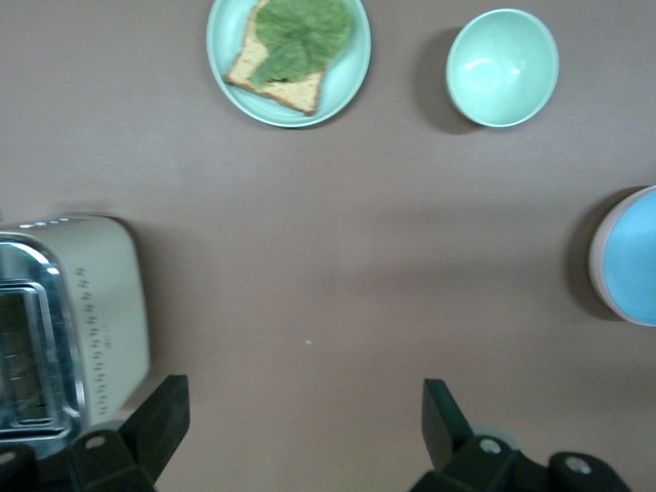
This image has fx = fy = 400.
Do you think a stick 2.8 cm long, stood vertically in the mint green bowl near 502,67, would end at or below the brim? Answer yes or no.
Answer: yes
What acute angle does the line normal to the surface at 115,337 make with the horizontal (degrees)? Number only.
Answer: 0
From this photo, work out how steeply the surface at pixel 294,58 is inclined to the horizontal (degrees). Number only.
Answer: 1
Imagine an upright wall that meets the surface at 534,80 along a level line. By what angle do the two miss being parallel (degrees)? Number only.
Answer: 38
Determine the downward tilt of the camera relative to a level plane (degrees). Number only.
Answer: 80
